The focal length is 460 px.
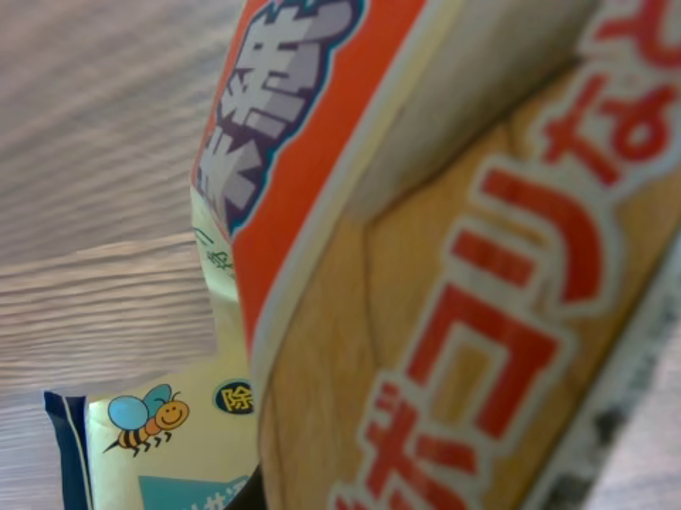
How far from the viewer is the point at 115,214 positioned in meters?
0.217

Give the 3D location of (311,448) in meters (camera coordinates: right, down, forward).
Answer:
(-0.004, 0.030, 0.071)

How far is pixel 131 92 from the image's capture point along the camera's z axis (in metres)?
0.196

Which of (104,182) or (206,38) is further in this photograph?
(104,182)

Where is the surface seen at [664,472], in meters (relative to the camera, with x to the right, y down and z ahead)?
(0.174, 0.117, 0.240)

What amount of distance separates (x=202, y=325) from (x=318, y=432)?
0.176 metres

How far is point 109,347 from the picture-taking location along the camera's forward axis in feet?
0.802

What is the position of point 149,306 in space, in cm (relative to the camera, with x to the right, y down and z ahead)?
(-9.6, 2.6, 23.3)

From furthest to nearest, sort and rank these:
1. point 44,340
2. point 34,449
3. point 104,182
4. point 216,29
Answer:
point 34,449
point 44,340
point 104,182
point 216,29

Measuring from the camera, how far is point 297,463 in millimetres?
72

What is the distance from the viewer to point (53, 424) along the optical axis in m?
0.266

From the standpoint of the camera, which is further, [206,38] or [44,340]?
[44,340]

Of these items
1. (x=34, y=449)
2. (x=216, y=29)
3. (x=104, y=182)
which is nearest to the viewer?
(x=216, y=29)

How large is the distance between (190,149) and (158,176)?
20mm

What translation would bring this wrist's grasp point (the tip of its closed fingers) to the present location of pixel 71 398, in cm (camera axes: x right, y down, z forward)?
(-15.1, 4.6, 16.3)

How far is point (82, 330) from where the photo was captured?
242 mm

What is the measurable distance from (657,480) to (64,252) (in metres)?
0.331

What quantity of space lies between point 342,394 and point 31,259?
223 mm

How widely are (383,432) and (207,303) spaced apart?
0.593 feet

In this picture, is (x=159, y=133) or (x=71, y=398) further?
(x=71, y=398)

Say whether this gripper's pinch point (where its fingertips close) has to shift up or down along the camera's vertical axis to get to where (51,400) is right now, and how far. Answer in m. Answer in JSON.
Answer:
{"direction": "down", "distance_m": 0.048}

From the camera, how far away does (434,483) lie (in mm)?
56

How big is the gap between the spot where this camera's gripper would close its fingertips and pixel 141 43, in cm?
17.4

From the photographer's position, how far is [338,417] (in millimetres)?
69

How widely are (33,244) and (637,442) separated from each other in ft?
1.060

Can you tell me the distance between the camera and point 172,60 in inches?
7.49
